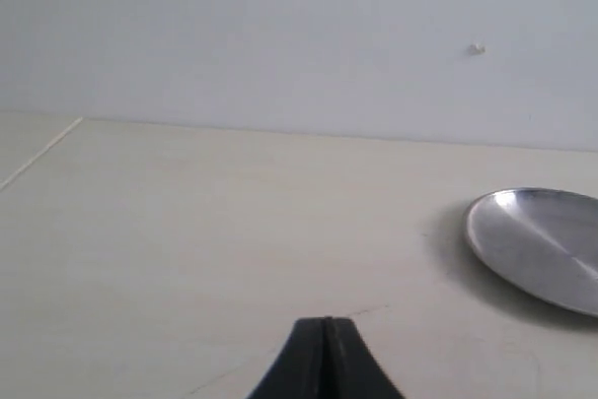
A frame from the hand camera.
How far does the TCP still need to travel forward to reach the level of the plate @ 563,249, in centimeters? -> 33.5 centimeters
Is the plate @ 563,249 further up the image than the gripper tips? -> yep
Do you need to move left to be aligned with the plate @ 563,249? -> nope
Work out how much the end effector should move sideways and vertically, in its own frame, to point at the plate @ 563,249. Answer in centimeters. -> 22.5 centimeters to the right / 11.9 centimeters down
